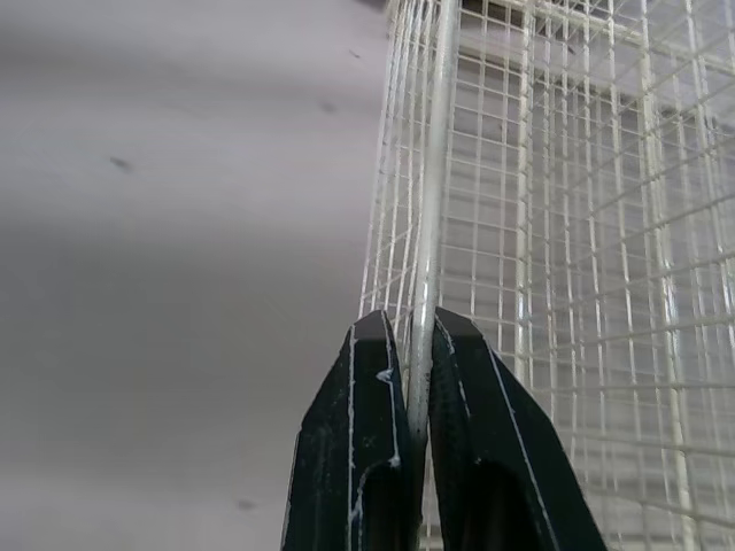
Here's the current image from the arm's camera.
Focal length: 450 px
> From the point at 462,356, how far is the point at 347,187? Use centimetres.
~14.3 centimetres.
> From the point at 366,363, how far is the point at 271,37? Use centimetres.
~19.7 centimetres.
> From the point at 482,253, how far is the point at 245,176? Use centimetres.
~11.2 centimetres.
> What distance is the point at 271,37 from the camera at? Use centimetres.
~21.2 centimetres.
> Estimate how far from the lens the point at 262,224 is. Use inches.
~7.5 inches.
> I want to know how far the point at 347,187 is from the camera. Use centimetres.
~20.2 centimetres.
